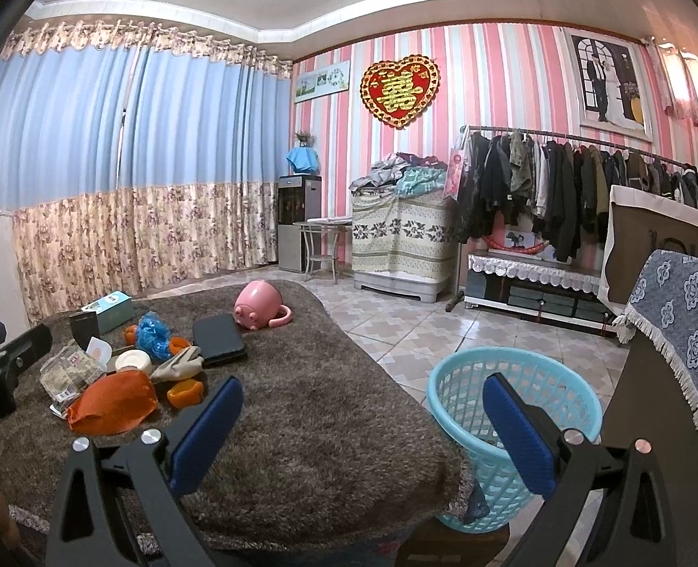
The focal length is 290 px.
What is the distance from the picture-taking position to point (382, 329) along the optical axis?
67.19 inches

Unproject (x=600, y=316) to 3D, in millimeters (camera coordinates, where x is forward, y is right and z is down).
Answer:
(1455, 1739, 221)

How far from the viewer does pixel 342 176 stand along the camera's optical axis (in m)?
2.880

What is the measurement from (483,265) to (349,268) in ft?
4.431

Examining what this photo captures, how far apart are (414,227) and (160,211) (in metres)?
2.174

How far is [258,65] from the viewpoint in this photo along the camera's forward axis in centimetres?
249.6

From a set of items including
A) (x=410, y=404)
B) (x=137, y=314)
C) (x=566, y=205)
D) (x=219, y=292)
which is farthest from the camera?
(x=566, y=205)

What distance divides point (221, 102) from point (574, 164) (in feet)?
10.117

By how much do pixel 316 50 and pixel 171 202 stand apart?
237.3 centimetres

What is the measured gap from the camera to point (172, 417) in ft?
0.849

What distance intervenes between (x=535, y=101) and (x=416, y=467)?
2624 millimetres

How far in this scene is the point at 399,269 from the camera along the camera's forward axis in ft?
7.228

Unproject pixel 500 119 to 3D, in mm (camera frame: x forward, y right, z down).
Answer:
(1881, 1224, -1364)

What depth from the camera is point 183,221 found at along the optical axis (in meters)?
2.374

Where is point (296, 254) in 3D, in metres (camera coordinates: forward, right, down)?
(3.023, -0.551, -0.301)

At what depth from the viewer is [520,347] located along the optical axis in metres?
1.420

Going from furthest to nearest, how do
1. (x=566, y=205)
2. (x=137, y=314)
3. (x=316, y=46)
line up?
(x=316, y=46) > (x=566, y=205) > (x=137, y=314)

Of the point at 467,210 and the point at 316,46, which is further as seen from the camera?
the point at 316,46

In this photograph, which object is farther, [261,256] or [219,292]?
[261,256]

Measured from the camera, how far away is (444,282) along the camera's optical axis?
7.180ft

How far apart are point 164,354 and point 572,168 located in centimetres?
212.2

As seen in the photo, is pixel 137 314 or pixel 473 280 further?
pixel 473 280

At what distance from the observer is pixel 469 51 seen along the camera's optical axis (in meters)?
1.819
